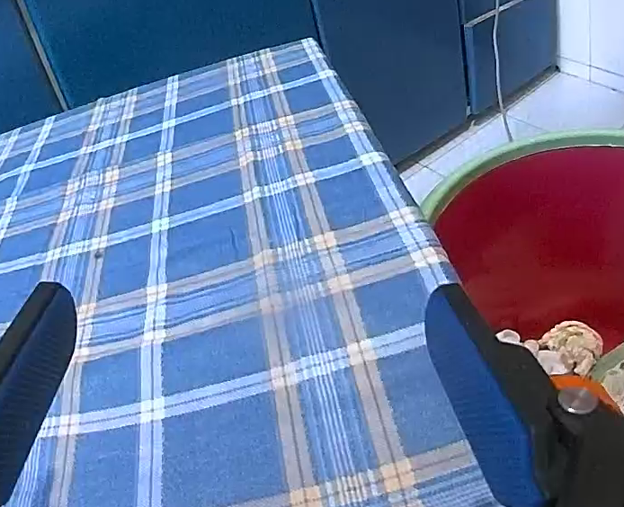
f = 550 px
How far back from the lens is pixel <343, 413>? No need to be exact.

0.24 meters

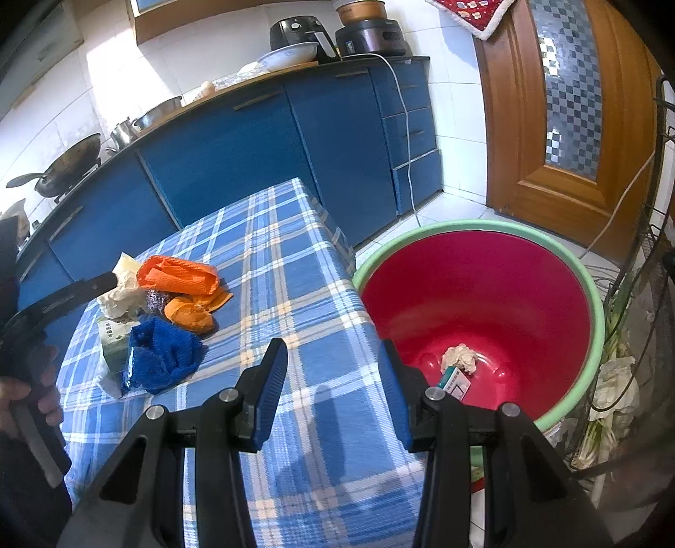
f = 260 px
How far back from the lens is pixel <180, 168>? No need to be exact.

0.57 meters

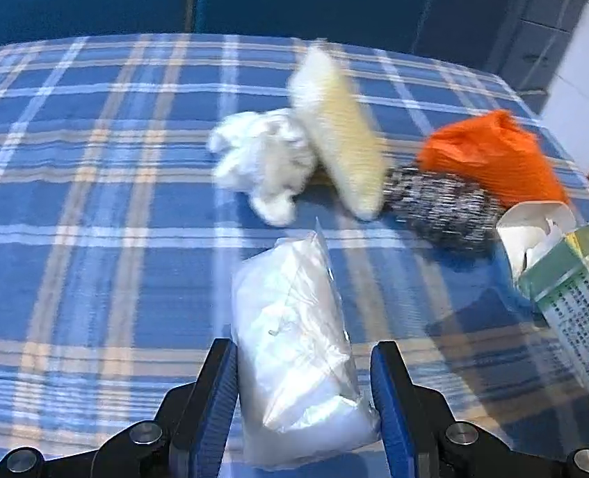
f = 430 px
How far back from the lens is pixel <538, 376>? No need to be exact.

0.18 meters

